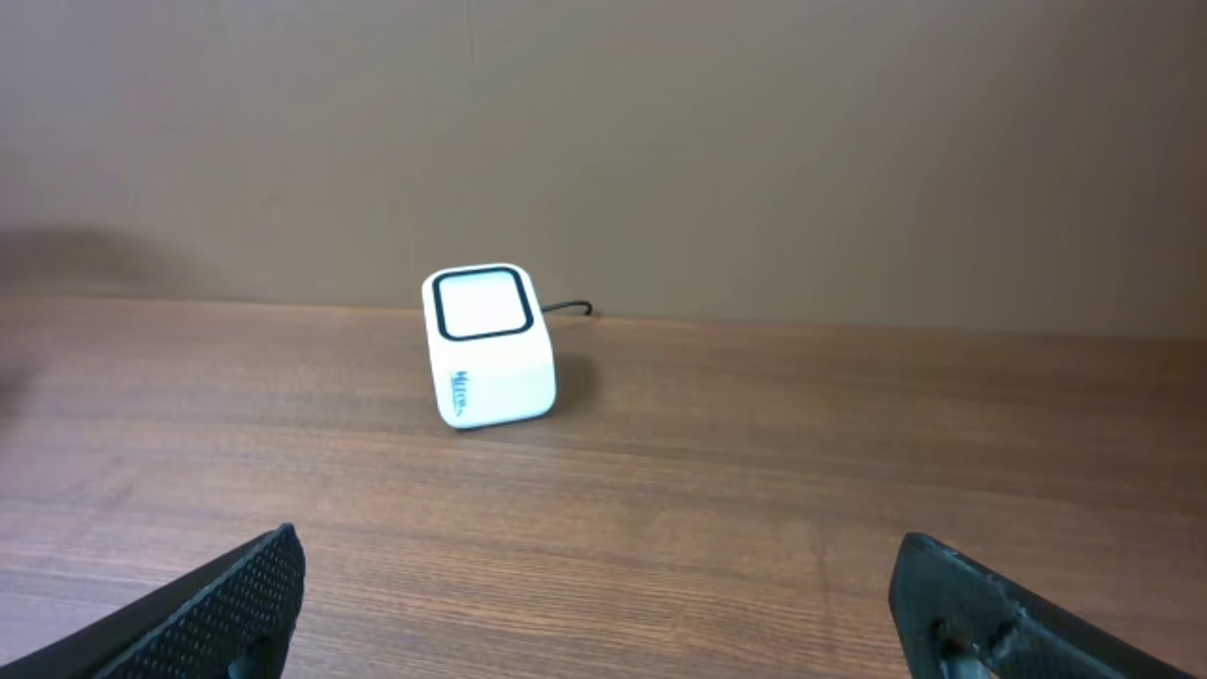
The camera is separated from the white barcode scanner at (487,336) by 46 centimetres.
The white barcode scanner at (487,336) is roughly 9 centimetres across.
